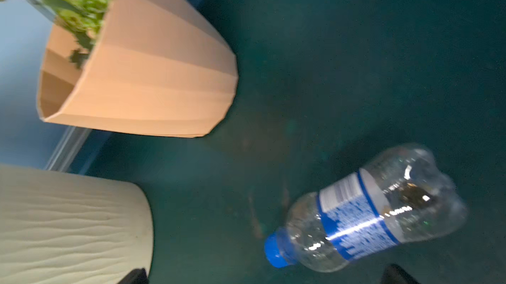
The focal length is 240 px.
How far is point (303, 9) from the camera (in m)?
0.306
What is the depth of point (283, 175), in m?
0.277
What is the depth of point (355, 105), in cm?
24.5
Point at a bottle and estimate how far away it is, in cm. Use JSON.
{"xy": [395, 203], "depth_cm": 16.2}
